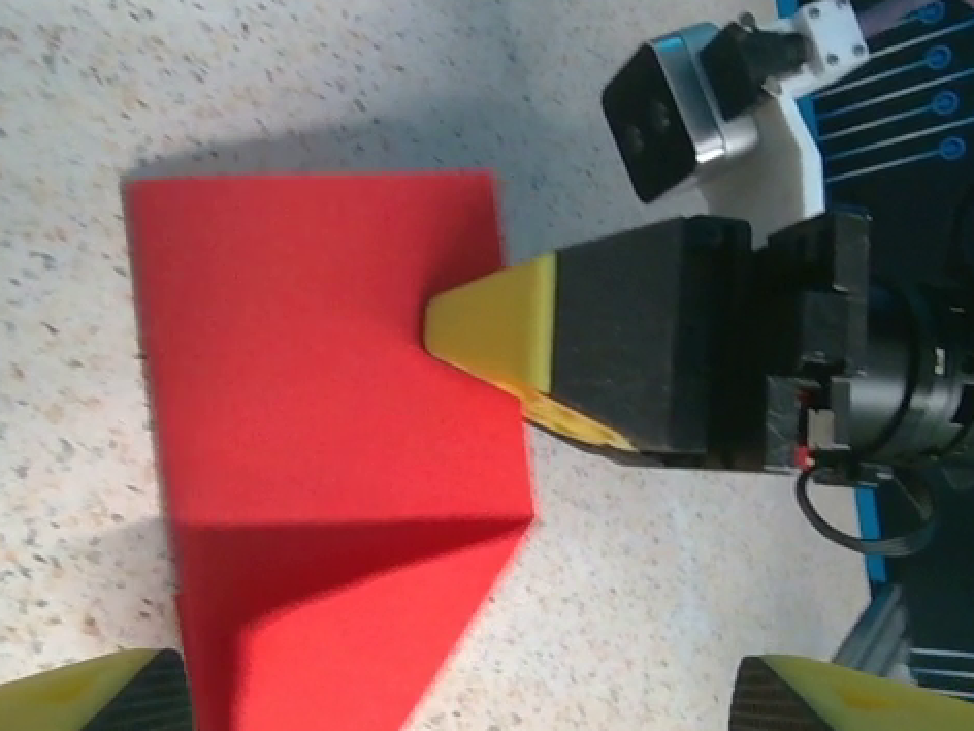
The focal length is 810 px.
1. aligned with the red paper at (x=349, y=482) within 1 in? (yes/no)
no
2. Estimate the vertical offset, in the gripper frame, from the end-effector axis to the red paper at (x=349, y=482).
down: 1.8 in
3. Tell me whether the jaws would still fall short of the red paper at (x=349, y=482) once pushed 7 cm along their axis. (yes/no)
yes
